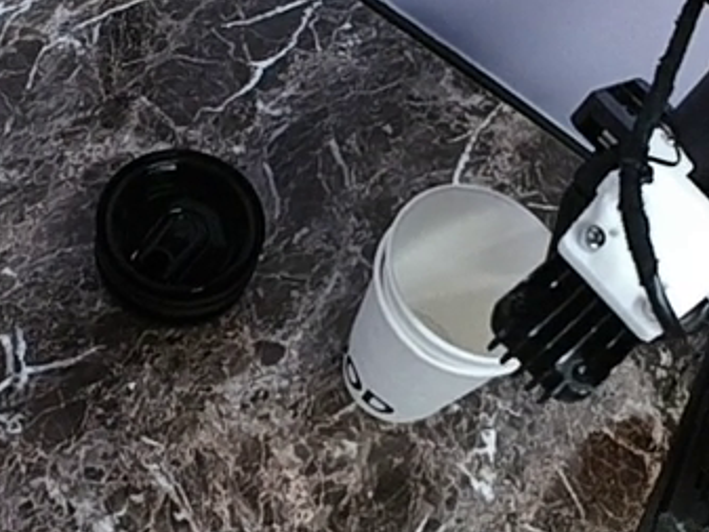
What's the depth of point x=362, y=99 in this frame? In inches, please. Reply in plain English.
Measured from the camera, point x=362, y=99 is 20.3 in away.
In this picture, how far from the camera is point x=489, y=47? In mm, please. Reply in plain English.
Point x=489, y=47 sits 621 mm from the camera.
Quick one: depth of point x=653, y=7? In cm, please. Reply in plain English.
From the lens, point x=653, y=7 is about 50.5 cm away.
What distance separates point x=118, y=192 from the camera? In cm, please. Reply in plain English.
Along the camera's viewing axis, point x=118, y=192 is 36.5 cm out.
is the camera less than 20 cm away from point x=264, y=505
No
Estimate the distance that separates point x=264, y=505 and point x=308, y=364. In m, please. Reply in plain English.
In the real scene, point x=264, y=505 and point x=308, y=364 are separated by 0.085 m, point to point.
